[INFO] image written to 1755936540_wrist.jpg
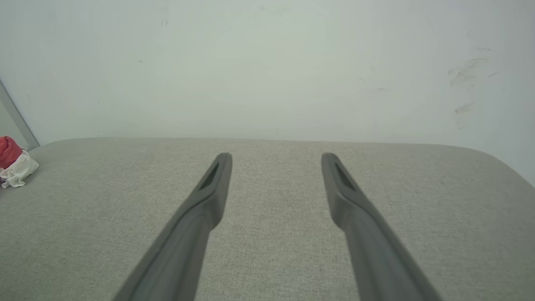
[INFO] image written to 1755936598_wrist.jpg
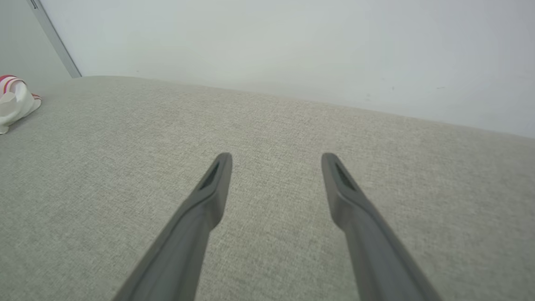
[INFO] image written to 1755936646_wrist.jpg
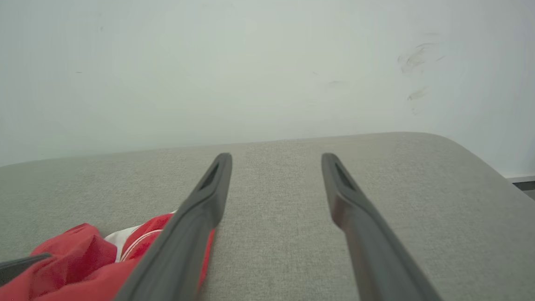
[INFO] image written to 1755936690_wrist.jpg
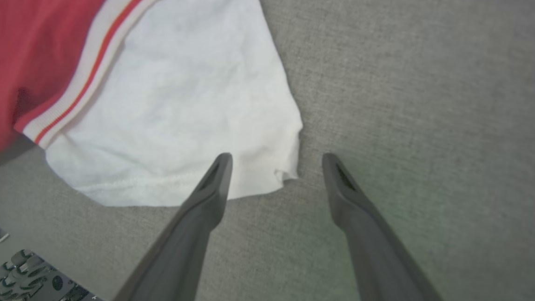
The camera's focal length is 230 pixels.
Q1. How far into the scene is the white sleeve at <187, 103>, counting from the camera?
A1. roughly 5 inches

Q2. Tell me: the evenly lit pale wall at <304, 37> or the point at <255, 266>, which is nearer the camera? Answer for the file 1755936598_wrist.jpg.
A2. the point at <255, 266>

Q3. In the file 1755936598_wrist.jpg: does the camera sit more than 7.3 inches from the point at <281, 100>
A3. yes

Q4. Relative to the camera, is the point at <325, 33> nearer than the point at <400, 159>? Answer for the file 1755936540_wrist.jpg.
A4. no

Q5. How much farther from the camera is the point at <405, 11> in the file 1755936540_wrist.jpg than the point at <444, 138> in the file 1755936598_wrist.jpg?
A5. 10 inches

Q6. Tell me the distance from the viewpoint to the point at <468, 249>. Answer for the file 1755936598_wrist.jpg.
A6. roughly 5 inches

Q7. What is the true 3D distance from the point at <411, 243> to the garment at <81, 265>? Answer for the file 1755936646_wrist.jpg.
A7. roughly 13 inches

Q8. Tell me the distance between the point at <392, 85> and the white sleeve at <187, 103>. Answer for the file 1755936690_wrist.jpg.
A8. roughly 4 inches

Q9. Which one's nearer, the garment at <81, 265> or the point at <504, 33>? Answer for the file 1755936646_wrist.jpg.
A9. the garment at <81, 265>

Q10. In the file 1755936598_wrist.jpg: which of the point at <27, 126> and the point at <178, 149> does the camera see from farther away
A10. the point at <27, 126>

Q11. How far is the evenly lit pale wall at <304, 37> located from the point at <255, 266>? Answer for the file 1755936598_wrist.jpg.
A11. roughly 15 inches

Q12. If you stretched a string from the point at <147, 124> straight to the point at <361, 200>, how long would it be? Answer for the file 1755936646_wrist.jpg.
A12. roughly 26 inches

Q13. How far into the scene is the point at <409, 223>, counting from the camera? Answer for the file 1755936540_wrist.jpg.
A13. roughly 11 inches

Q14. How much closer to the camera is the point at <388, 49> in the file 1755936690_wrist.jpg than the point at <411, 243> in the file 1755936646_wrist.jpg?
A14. 5 inches

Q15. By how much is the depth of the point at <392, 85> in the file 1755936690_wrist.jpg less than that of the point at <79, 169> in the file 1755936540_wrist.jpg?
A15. 13 inches

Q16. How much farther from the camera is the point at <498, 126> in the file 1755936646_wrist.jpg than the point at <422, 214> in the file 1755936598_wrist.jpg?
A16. 17 inches

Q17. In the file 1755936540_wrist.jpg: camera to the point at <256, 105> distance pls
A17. roughly 25 inches

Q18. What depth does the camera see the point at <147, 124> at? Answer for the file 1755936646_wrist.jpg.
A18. roughly 25 inches

